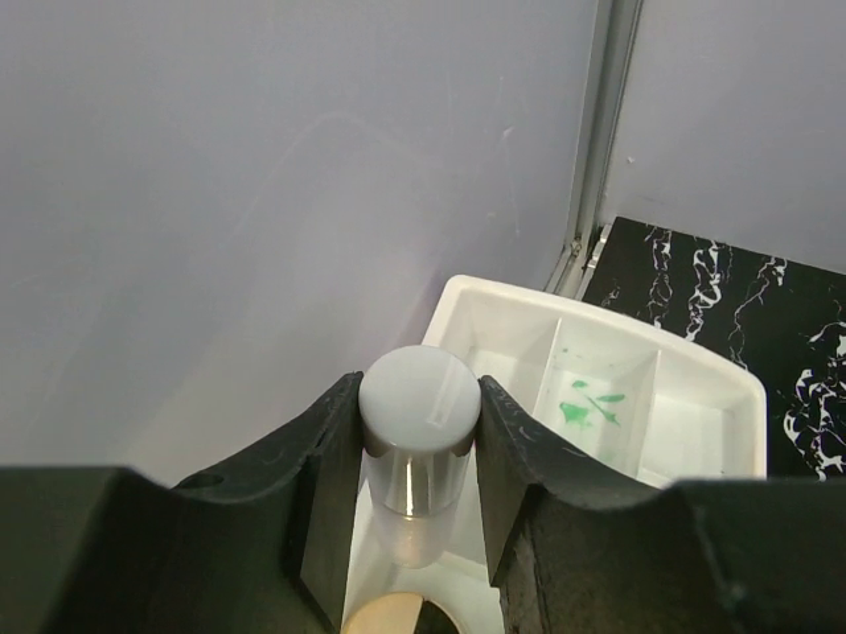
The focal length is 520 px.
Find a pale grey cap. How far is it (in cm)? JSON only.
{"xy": [419, 403], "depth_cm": 12.5}
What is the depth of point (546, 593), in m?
0.065
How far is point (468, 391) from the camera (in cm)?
12.8
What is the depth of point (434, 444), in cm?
11.9
